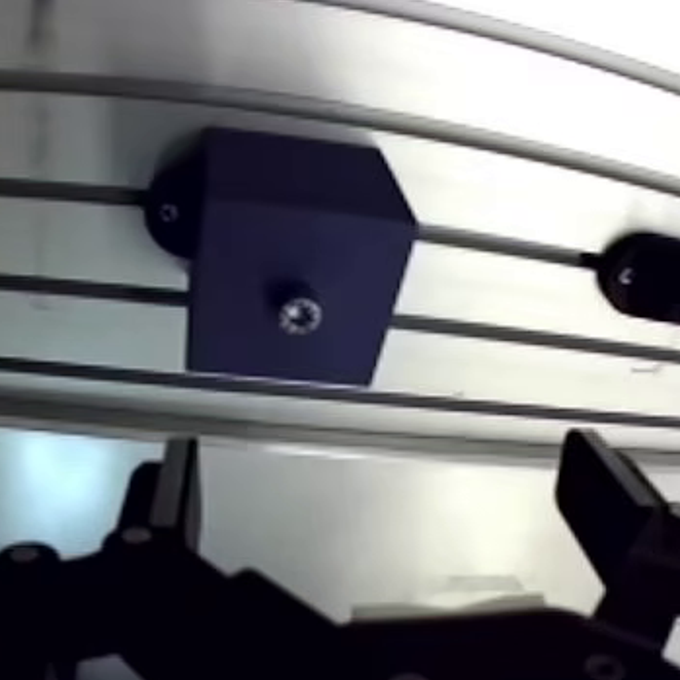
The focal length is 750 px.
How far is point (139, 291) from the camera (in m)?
0.35
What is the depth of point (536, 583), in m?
0.50
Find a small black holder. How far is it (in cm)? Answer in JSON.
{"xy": [275, 207], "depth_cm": 24.8}
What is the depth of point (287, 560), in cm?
46.1
